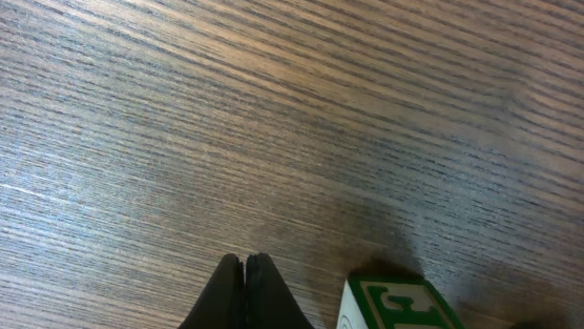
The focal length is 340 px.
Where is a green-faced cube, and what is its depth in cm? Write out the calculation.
Location: (393, 308)
Opposite edges: (340, 307), (449, 307)
Size in the image = 449 - 340 = 109 px
Real size ≈ 3.3 cm
Depth = focal length · real size / size in the image = 340 · 3.3 / 109 = 10.3 cm
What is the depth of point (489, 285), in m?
0.118
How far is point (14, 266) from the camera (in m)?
0.118
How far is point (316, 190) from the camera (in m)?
0.109
